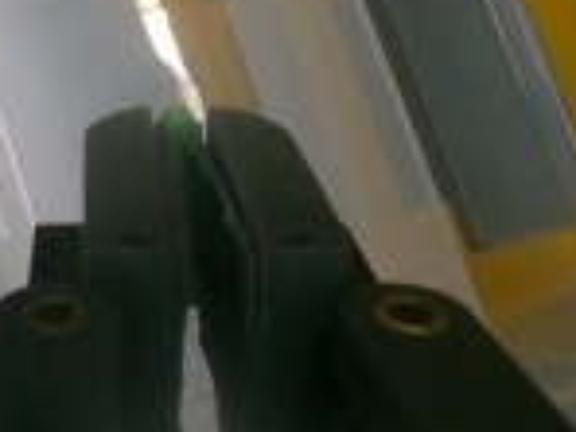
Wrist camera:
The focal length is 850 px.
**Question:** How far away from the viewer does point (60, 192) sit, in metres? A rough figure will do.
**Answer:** ~0.31 metres

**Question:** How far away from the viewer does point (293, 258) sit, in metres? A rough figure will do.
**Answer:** ~0.08 metres

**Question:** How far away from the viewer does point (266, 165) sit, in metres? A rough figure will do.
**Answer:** ~0.10 metres

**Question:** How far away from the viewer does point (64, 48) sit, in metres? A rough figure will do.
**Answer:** ~0.32 metres

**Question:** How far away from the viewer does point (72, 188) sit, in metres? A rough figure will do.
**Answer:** ~0.31 metres

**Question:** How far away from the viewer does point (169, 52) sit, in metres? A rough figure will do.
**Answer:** ~0.33 metres

